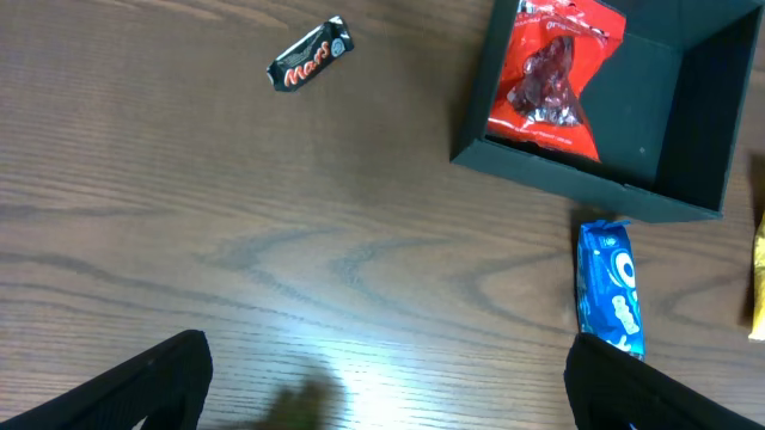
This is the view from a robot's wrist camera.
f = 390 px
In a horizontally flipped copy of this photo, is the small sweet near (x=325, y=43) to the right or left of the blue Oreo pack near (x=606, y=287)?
right

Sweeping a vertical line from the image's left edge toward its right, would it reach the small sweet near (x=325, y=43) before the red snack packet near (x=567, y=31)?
yes

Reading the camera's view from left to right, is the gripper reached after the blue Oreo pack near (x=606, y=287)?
no

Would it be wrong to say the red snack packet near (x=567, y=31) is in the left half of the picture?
yes

